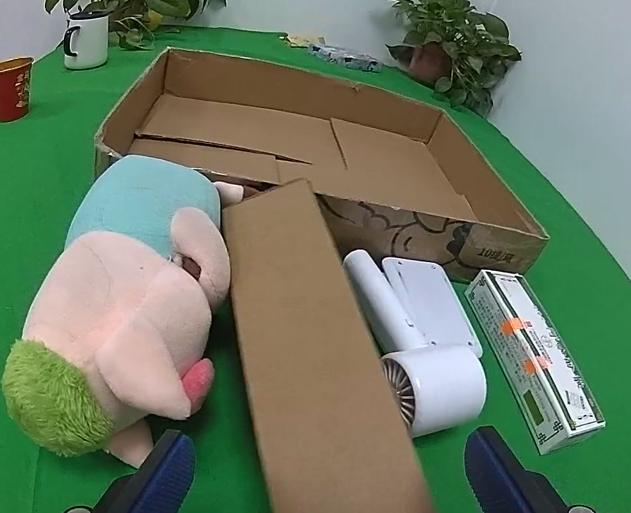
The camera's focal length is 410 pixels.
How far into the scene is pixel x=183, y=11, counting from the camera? 0.895 m from the camera.
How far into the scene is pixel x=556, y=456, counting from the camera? 0.275 m from the camera.
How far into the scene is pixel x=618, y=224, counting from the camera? 0.698 m from the camera.
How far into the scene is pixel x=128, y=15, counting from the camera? 0.857 m from the camera.
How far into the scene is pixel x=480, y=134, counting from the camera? 0.988 m from the camera.
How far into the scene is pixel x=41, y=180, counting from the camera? 0.373 m from the camera.
